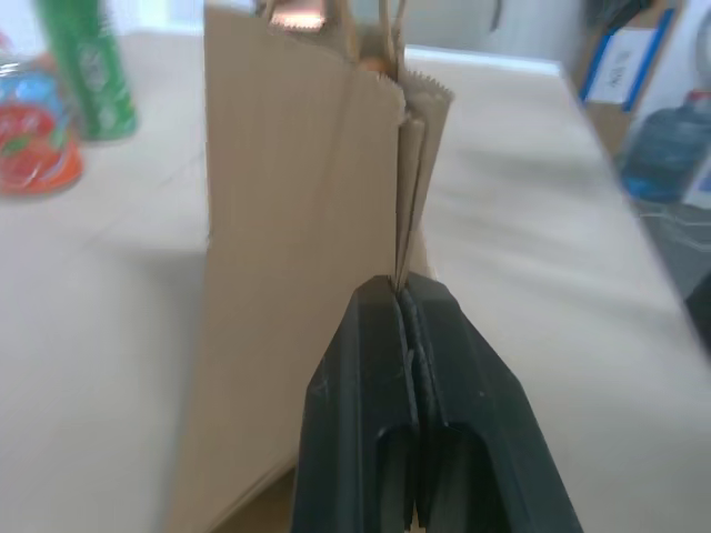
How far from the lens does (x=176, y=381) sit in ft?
0.69

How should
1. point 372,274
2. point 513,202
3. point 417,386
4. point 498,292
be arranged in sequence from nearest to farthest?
point 417,386
point 372,274
point 498,292
point 513,202

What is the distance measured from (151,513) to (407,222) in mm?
154

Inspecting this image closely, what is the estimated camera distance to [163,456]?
179 millimetres

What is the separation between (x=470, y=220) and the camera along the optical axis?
334mm

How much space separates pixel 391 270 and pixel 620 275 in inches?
10.66

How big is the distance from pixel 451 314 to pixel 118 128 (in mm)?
423

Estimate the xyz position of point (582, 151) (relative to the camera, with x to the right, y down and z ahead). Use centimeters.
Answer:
(23.5, -12.1, 45.4)

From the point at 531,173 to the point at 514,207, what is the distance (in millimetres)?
72

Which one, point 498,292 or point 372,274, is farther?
point 498,292

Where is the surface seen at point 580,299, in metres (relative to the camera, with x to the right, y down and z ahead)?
(0.139, 0.020, 0.272)

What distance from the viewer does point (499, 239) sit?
0.32 metres

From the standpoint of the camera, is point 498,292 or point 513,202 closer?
point 498,292

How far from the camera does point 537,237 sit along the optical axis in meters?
0.32

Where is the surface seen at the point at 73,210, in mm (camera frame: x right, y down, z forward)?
(-209, -42, 321)

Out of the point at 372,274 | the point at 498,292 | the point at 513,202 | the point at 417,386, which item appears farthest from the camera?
the point at 513,202

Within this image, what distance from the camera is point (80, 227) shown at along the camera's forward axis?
30.6cm

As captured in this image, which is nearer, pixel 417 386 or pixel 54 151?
pixel 417 386

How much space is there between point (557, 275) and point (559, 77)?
21.30 inches

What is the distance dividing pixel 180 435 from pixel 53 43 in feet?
1.14

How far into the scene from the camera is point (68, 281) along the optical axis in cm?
26.0

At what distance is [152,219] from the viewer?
31.6cm

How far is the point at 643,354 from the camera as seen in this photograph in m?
0.24
